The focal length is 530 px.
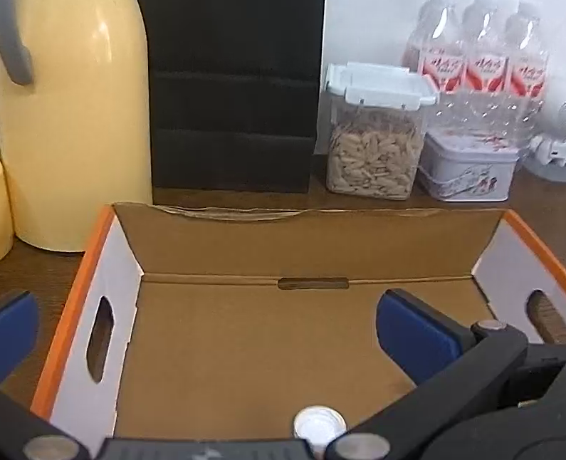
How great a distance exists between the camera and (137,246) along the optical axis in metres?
0.403

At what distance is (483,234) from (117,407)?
0.319 metres

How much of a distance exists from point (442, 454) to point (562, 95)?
2.289ft

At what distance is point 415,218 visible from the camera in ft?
1.375

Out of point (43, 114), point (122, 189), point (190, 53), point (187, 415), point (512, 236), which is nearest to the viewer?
point (187, 415)

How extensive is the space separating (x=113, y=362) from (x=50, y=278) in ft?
0.436

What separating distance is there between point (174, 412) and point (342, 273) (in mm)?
187

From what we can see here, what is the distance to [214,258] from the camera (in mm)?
417

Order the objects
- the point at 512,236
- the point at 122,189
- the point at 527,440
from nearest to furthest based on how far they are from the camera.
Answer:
the point at 527,440 → the point at 512,236 → the point at 122,189

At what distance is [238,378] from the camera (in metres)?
0.344

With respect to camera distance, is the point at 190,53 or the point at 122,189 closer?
the point at 122,189

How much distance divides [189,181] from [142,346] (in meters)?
0.258

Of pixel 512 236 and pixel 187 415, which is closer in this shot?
pixel 187 415

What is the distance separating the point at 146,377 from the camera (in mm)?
335

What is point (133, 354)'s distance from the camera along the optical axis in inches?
13.75

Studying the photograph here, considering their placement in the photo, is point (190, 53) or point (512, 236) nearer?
point (512, 236)

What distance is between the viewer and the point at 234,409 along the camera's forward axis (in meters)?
0.320

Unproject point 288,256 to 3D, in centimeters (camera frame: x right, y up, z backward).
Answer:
(0.5, -2.1, -42.5)

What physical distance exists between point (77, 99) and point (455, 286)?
1.150ft

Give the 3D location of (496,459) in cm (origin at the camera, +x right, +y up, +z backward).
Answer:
(2.8, -3.0, -6.1)

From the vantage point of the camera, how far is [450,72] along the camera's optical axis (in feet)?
1.982

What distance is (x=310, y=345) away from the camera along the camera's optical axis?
37.7 cm

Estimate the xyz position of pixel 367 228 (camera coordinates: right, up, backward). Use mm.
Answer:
(67, 0, -419)
